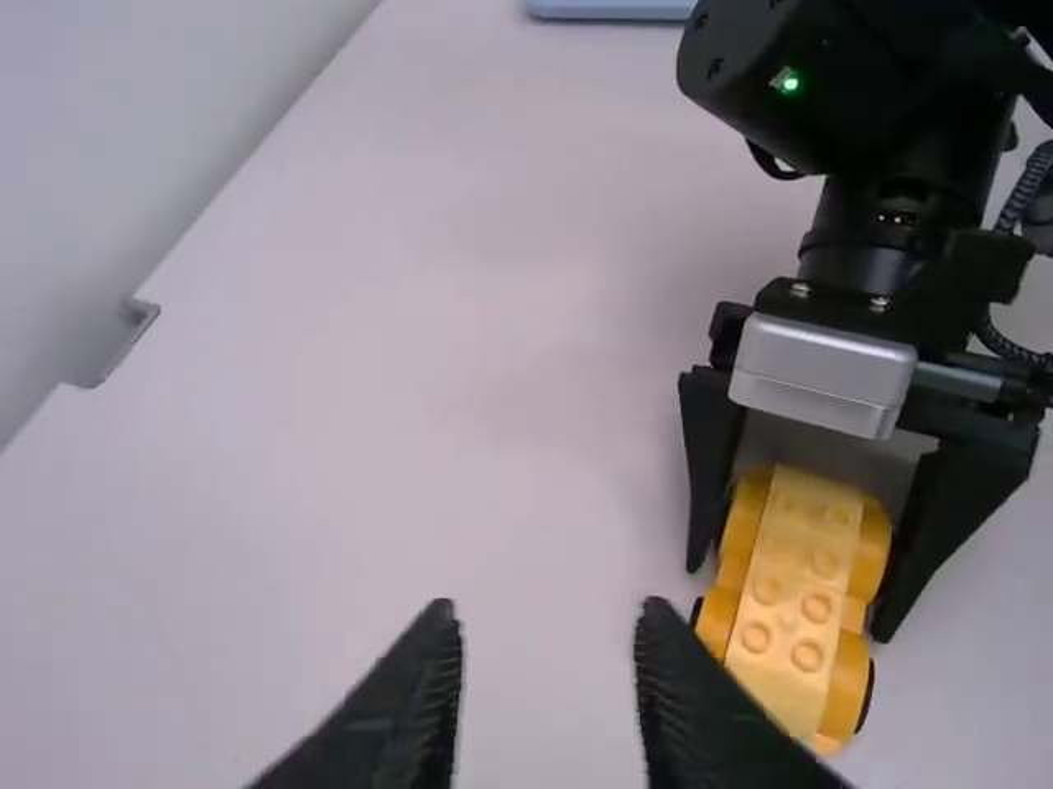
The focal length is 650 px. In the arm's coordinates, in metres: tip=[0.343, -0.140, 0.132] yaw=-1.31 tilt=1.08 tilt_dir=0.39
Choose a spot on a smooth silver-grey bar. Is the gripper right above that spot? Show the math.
Smooth silver-grey bar: pixel (821, 380)
Where the gripper would land: (653, 757)
Offset right in the image ≈ 0.064 m
Offset up in the image ≈ 0.077 m
Image right, in the arm's axes = (cos(yaw), sin(yaw)) = (cos(-1.31), sin(-1.31)) = (0.258, -0.966)
Image up, in the arm's axes = (-sin(yaw), cos(yaw)) = (0.966, 0.258)
Move = offset right * image right + offset up * image up = 0.064 * (0.258, -0.966) + 0.077 * (0.966, 0.258) = (0.091, -0.042) m
Target = tip + move = (0.343, -0.140) + (0.091, -0.042) = (0.434, -0.182) m
Distance to move = sqrt(0.091^2 + (-0.042)^2) = 0.100 m
Lined up (within 0.02 m)? 0.100 >= 0.02, so no
